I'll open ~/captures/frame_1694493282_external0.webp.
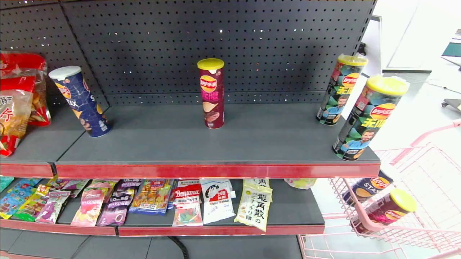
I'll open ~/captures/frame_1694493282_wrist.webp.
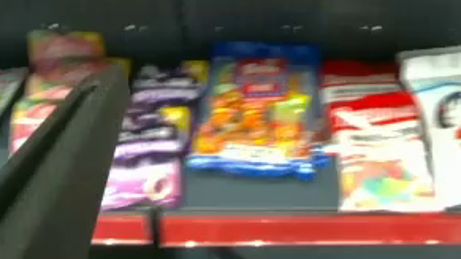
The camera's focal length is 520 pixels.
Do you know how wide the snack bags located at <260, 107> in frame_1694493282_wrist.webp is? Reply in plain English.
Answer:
roughly 0.158 m
